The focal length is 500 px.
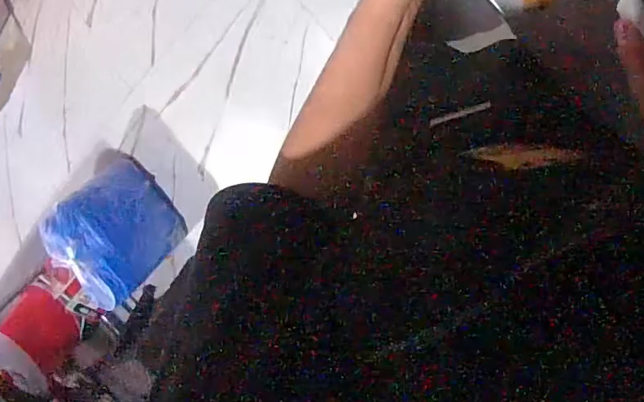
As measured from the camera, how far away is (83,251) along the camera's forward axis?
1.331m

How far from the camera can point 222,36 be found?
135.1 cm

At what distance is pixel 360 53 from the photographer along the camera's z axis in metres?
0.346

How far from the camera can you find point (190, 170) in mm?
1610

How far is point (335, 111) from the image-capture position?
0.364m

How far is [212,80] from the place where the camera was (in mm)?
1411

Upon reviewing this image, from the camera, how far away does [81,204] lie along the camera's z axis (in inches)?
54.34

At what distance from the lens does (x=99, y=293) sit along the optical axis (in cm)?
141.4

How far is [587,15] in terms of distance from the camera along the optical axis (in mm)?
396
